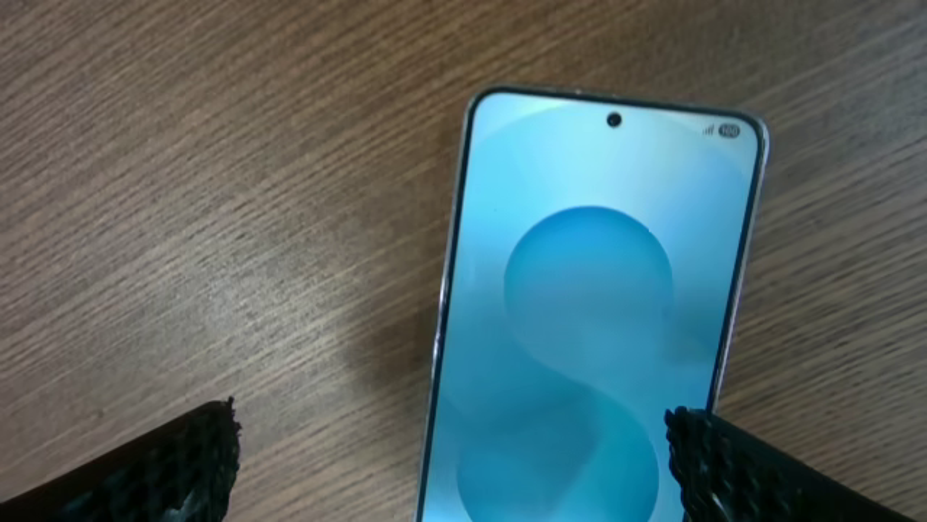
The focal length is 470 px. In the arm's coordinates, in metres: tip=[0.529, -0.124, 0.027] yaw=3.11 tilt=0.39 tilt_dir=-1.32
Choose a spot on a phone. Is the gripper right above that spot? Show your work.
Phone: at (610, 181)
Going straight down, the gripper lands at: (472, 385)
Gap right in the picture: about 0.032 m
Gap up in the picture: about 0.051 m
Picture right, in the arm's axes = (cos(yaw), sin(yaw)) = (cos(3.11), sin(3.11)) = (-1.000, 0.032)
Picture up, in the arm's axes = (-sin(yaw), cos(yaw)) = (-0.032, -1.000)
Move = gap right * picture right + gap up * picture up = 0.032 * (-1.000, 0.032) + 0.051 * (-0.032, -1.000) = (-0.034, -0.050) m
Target = tip + move = (0.529, -0.124) + (-0.034, -0.050) = (0.495, -0.174) m
Distance to move = sqrt((-0.034)^2 + (-0.050)^2) = 0.060 m
Lined up (within 0.02 m)? 0.060 >= 0.02, so no
